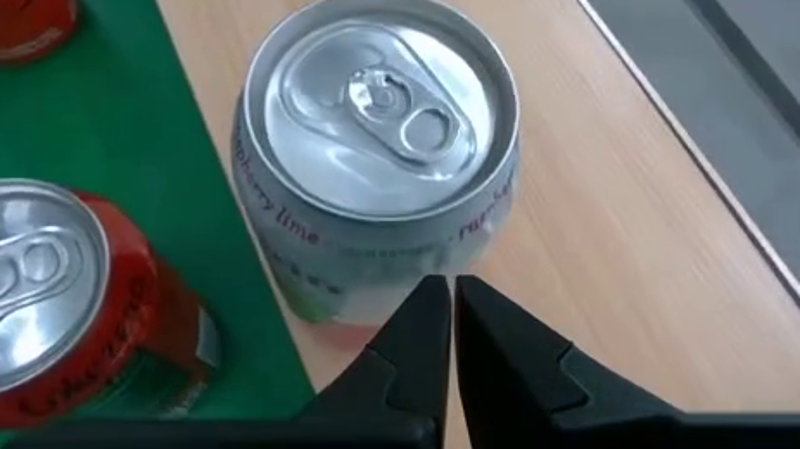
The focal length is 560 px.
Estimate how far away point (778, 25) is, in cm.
145.8
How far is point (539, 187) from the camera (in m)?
0.244
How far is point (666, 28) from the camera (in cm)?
141.3
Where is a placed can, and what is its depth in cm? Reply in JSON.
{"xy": [374, 168], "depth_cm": 12.2}
